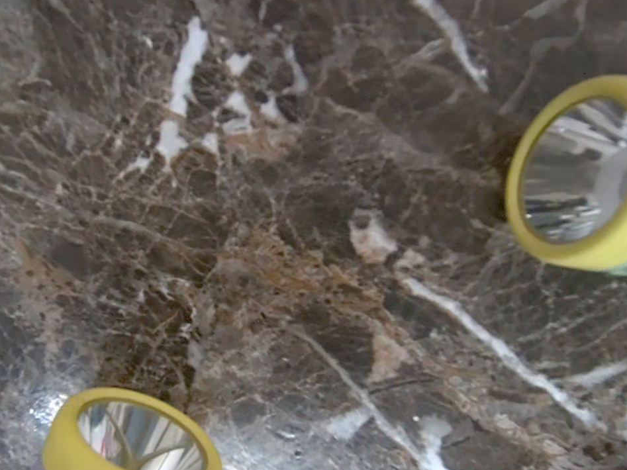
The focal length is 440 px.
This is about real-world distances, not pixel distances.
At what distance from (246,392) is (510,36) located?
0.131 m

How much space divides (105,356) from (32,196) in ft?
0.162

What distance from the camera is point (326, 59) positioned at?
5.56 inches

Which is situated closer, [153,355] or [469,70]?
[153,355]

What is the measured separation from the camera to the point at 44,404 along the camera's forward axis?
4.65 inches

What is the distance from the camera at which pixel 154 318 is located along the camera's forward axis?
0.416ft

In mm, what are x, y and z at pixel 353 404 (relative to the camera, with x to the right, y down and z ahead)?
(12, 51, 143)

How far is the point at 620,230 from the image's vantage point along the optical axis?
12.3cm

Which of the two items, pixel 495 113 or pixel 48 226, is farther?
pixel 495 113

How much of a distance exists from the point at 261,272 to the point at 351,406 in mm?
50

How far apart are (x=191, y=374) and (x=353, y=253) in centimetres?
6.1

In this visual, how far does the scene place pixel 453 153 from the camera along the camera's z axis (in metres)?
0.152

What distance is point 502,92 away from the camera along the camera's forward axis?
15.6 centimetres

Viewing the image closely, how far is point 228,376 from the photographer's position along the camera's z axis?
0.133 metres

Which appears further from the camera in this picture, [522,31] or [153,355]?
[522,31]

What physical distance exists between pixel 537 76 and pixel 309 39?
7.2 centimetres

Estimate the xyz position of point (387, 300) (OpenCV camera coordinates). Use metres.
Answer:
(0.022, 0.020, 0.146)

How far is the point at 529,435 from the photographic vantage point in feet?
0.521

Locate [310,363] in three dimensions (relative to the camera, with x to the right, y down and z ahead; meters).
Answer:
(-0.002, 0.038, 0.139)

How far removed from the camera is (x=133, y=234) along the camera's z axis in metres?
0.126

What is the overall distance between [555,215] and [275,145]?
0.079m
